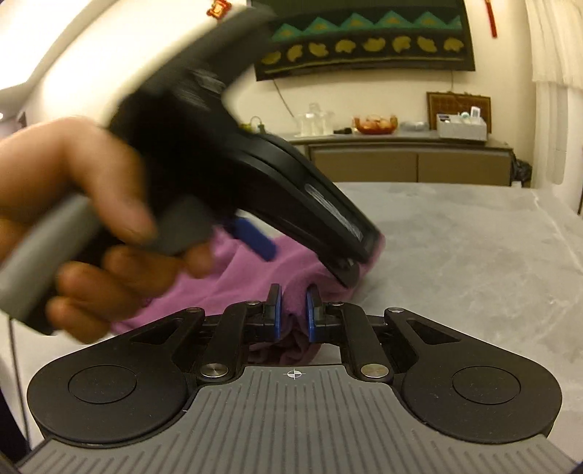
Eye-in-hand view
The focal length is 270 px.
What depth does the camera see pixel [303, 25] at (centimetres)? 142.4 cm
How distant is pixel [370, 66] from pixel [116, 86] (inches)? 99.1 in
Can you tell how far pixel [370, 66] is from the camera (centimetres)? 146.0 cm
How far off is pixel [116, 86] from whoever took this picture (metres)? 2.106 m
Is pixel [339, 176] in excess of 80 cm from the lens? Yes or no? Yes
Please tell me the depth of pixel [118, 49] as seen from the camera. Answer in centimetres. 188.3 cm
